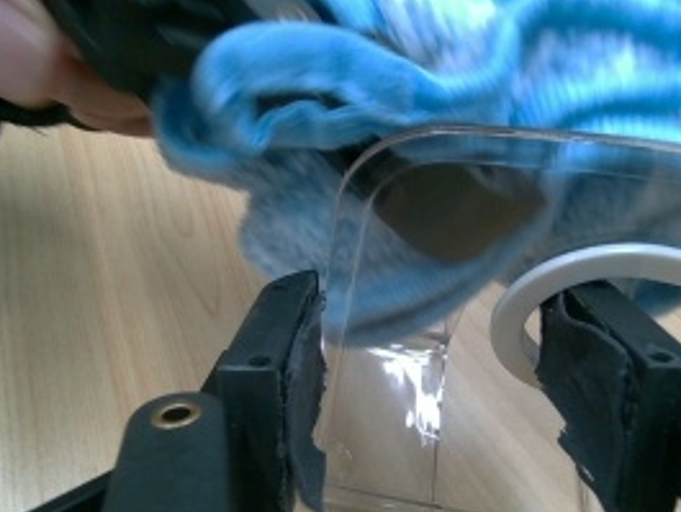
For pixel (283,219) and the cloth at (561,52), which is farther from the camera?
pixel (283,219)
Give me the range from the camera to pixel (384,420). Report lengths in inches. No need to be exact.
approx. 8 inches
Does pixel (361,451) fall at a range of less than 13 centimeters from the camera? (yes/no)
no
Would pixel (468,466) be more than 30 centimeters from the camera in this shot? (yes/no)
no
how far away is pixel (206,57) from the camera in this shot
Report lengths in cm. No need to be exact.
approx. 9 centimeters
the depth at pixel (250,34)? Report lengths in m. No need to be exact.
approx. 0.09 meters
